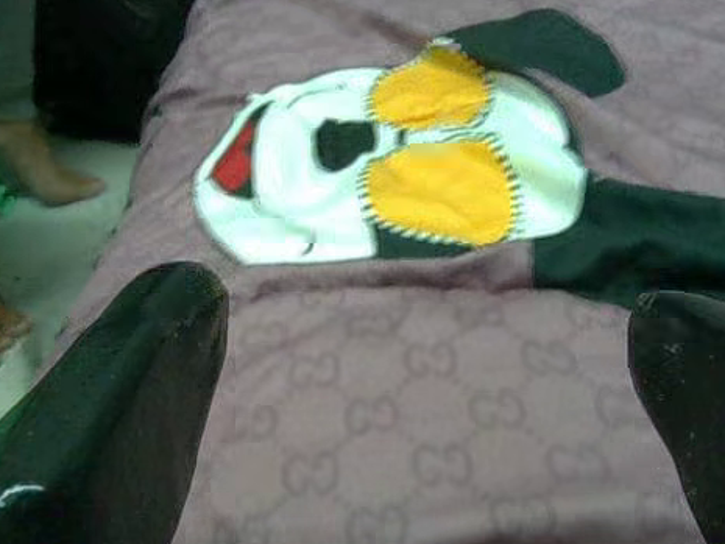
How far does the point at (x=479, y=248) lie from the point of view of this shot in centimetres?
~24.3 centimeters
For the log: distance between the point at (x=479, y=248) and the point at (x=714, y=16) in centimetres?
~24.4 centimeters
what's the real distance the point at (x=660, y=410) to the point at (x=650, y=387)
Measure in centimetres.
~0.4 centimeters
camera to the point at (x=432, y=253) longer than camera to the point at (x=650, y=387)?
yes
Work out how far the point at (x=523, y=541) is from the point at (x=432, y=253). Measure in centimetres.
~11.7 centimeters
